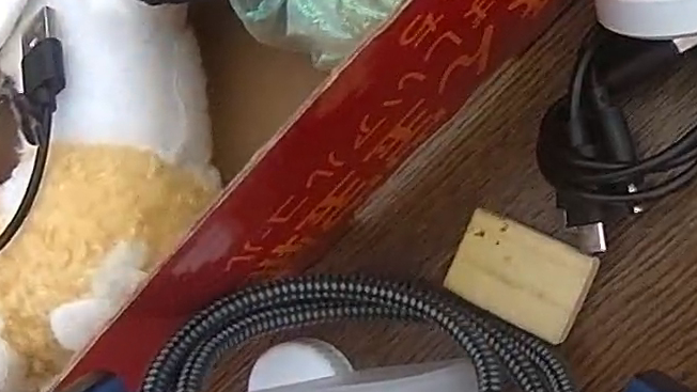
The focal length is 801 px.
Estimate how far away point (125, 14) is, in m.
0.20
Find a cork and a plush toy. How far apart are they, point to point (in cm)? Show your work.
Cork: at (520, 270), depth: about 18.1 cm
Plush toy: at (93, 196), depth: about 18.3 cm
Offset across the image: about 10.2 cm
Depth offset = 18.3 - 18.1 = 0.2 cm
Total distance = sqrt(offset across the image^2 + depth offset^2) = sqrt(10.2^2 + 0.2^2) = 10.2 cm
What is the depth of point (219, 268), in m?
0.17
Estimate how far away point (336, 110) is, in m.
0.15
